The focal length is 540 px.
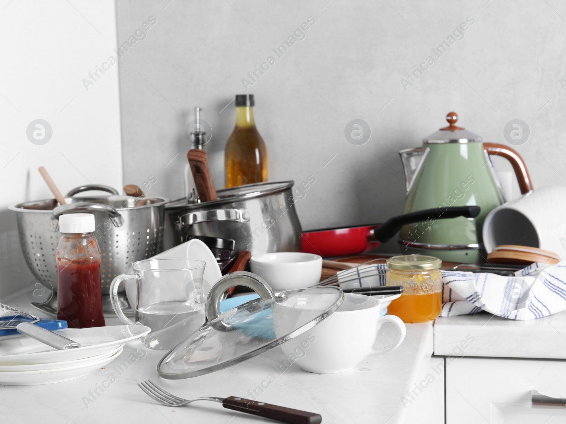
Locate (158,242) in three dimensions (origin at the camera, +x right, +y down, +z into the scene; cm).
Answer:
(-22, 5, 94)

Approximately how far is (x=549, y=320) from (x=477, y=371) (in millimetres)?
128

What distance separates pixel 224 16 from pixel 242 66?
125 mm

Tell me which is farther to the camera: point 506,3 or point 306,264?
point 506,3

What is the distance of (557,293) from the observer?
0.81m

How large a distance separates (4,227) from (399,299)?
675 millimetres

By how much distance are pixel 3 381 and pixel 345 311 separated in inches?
14.4

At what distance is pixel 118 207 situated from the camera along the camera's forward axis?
1.01 meters

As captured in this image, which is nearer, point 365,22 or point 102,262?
point 102,262

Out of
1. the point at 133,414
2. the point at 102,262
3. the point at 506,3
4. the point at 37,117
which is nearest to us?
the point at 133,414

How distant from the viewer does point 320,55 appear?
1.28 metres

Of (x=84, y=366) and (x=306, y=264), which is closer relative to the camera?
(x=84, y=366)

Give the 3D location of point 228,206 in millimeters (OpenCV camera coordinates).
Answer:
(-94, -10, 934)

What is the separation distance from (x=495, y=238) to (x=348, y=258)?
0.97ft

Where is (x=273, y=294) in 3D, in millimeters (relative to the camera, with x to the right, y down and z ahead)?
(-11, 91, 602)

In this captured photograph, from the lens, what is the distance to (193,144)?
1332 millimetres

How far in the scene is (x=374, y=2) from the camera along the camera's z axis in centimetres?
125

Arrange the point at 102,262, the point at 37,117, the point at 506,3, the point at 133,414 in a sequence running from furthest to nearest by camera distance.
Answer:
the point at 506,3 → the point at 37,117 → the point at 102,262 → the point at 133,414

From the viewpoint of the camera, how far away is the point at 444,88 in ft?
4.07

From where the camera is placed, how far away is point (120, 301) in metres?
0.90

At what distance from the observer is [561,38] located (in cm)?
119

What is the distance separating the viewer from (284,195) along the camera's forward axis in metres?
1.01

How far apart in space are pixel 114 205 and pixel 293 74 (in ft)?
1.78
